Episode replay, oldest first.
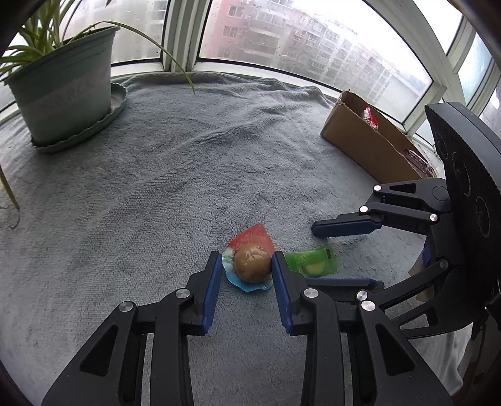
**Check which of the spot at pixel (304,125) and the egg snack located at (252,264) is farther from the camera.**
spot at pixel (304,125)

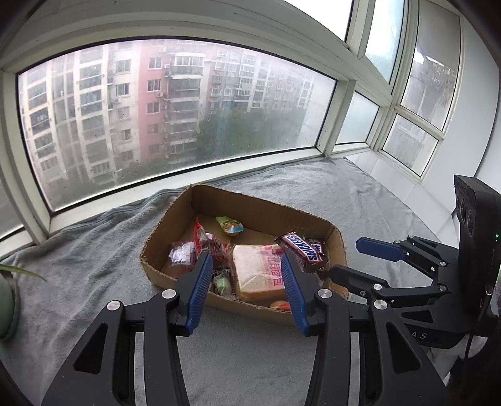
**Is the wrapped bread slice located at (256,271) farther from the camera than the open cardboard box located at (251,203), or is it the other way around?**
open cardboard box

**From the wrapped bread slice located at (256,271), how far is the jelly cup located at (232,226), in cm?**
9.4

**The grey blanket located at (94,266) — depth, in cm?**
21.7

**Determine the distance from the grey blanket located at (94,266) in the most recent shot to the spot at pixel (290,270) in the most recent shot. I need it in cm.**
28.8

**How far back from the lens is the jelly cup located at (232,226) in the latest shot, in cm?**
29.8

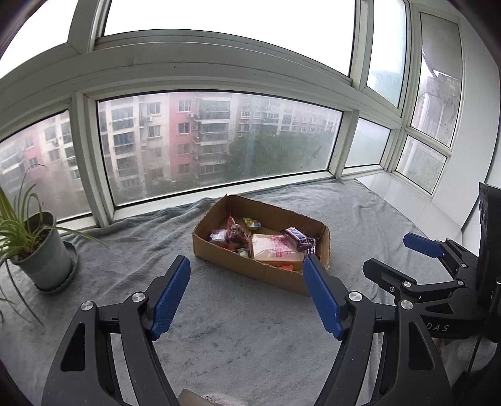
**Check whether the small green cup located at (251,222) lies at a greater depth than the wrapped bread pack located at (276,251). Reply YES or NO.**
YES

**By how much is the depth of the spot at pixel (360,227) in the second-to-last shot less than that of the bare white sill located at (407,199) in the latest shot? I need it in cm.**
36.5

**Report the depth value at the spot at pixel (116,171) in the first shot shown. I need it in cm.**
13.9

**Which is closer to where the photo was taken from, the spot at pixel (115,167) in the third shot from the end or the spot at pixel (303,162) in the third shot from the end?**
spot at pixel (115,167) in the third shot from the end

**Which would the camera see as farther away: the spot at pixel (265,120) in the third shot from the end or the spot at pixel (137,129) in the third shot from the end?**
spot at pixel (265,120) in the third shot from the end

